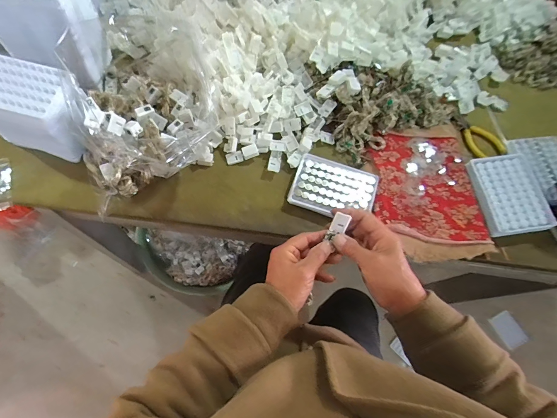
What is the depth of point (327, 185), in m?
0.47
